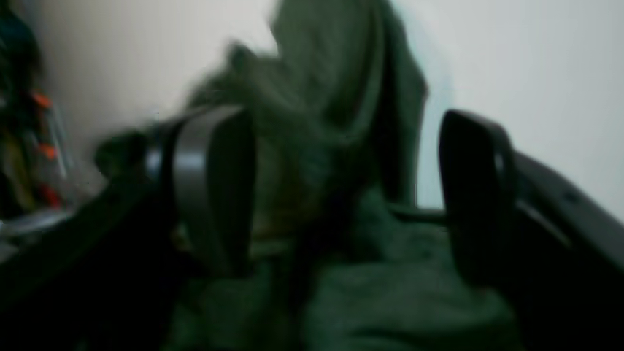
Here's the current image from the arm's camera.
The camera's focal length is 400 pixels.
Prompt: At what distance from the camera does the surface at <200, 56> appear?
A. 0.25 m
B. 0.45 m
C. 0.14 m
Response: A

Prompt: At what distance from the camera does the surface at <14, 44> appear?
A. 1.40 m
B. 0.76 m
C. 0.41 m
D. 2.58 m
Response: B

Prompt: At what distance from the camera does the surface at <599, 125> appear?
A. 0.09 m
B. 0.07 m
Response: A

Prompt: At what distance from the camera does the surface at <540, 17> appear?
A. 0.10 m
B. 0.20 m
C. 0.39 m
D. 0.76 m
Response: A

